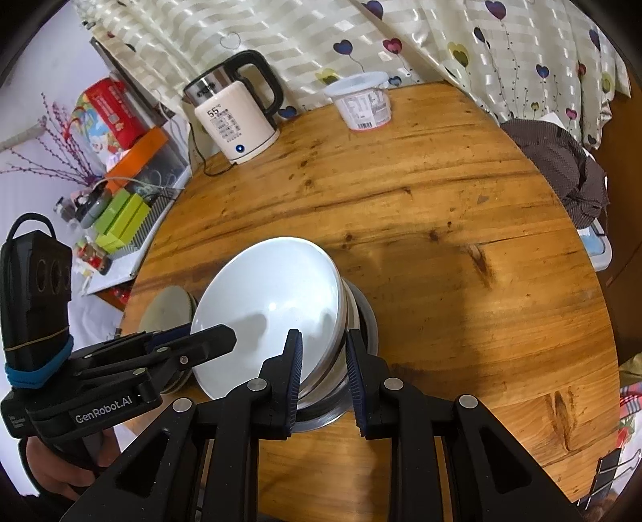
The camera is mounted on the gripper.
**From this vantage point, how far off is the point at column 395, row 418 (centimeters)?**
It's roughly 6.6 cm from the lens.

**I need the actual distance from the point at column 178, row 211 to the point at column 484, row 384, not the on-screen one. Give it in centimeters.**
About 66.6 cm, straight-line.

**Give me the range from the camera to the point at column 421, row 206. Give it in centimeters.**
It's 24.8 cm away.

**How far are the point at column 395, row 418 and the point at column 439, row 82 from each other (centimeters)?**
Best guess: 67.6 cm.

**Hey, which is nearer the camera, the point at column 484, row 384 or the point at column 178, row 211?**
The point at column 484, row 384, it seems.

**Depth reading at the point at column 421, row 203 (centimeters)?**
Close to 24.9 cm.

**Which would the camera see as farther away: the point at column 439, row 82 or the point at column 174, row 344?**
My answer is the point at column 439, row 82.

